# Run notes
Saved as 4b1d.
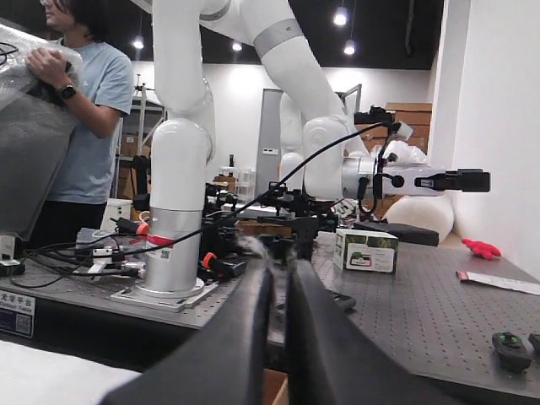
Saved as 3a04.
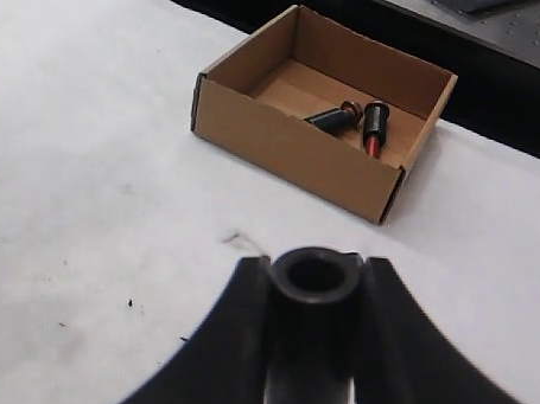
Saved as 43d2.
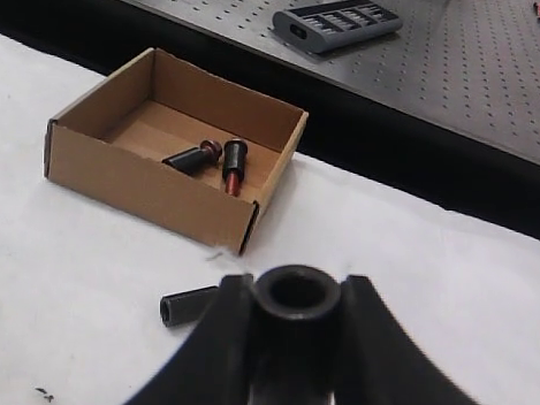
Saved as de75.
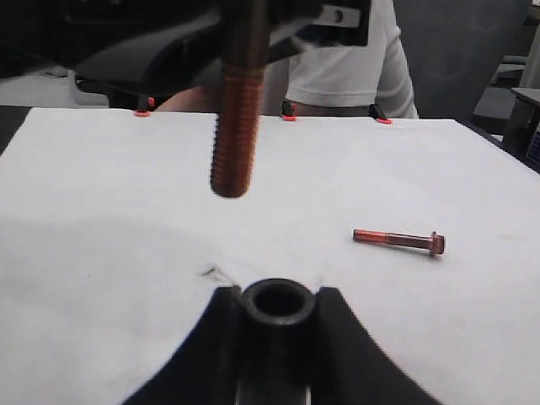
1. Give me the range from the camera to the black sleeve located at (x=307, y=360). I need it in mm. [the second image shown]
111 millimeters
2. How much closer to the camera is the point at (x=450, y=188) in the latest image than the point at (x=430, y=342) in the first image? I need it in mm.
129 millimeters
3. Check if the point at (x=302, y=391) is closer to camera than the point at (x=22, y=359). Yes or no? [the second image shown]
yes
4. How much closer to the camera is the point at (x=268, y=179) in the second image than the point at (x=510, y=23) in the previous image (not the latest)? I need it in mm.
532 millimeters
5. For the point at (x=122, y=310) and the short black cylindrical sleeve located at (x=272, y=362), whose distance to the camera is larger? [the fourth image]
the point at (x=122, y=310)
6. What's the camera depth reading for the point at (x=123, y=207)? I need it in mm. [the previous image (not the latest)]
401 millimeters
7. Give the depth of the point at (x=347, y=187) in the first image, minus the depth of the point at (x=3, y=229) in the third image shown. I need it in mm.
379 millimeters
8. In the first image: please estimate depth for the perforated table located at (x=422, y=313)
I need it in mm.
790 millimeters
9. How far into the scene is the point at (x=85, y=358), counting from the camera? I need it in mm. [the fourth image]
261 millimeters
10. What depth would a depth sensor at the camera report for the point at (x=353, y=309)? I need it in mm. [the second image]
104 millimeters
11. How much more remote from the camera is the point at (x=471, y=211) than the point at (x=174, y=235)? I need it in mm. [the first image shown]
1272 millimeters
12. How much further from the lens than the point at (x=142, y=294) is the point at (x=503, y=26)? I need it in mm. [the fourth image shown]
665 millimeters
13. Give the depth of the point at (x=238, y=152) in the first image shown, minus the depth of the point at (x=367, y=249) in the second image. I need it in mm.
5338 millimeters
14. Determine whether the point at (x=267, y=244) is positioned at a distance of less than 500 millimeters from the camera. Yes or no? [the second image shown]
yes
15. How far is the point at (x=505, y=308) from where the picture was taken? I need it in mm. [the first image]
880 millimeters
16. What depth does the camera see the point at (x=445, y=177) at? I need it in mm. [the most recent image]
547 millimeters
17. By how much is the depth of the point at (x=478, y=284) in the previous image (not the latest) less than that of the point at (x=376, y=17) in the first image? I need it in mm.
4956 millimeters
